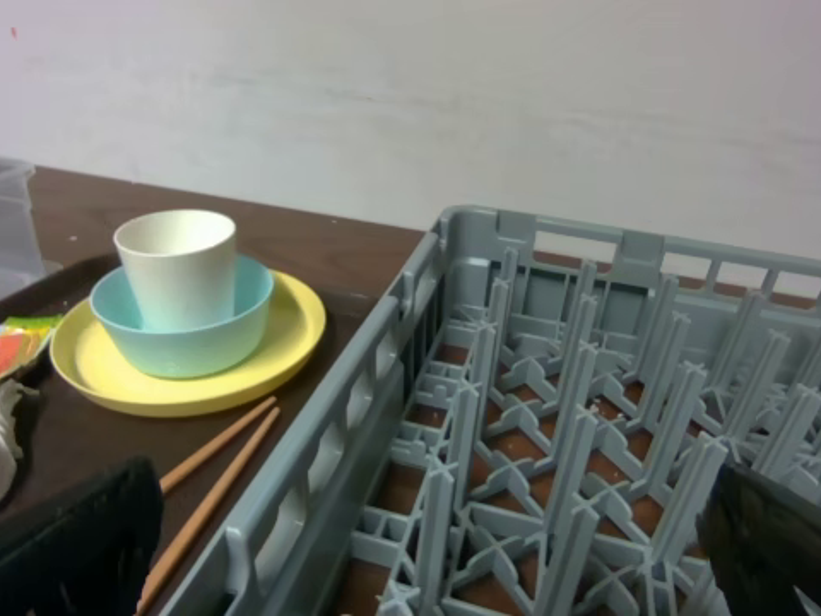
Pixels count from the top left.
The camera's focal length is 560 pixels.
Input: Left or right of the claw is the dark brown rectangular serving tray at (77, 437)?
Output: Going by the photo, left.
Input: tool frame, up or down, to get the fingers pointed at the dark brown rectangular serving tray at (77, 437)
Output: You'd move down.
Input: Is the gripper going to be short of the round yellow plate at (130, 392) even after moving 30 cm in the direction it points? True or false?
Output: False.
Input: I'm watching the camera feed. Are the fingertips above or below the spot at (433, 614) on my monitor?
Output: The fingertips appear above the spot at (433, 614) in the photo.
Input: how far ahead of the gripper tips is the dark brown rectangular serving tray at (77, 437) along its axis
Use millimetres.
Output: 192 mm in the pointing direction.
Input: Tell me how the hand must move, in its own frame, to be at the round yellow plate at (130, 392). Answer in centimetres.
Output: You'd move 19.1 cm left, 12.5 cm down and 22.4 cm forward.
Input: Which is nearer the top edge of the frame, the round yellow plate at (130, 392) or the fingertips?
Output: The round yellow plate at (130, 392) is nearer the top of the frame than the fingertips.
